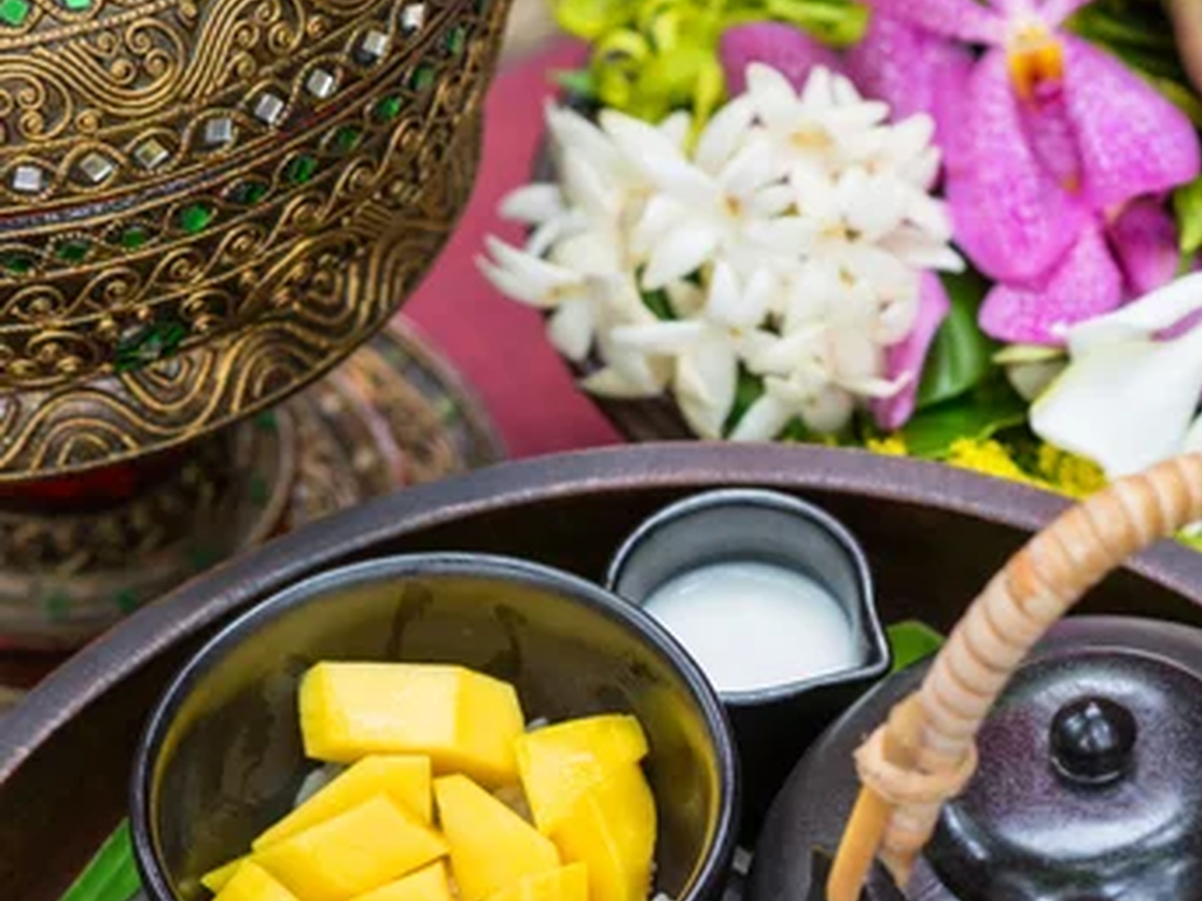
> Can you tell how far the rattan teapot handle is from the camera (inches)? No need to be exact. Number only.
25
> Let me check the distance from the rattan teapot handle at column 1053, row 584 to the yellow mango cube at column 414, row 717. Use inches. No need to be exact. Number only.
7
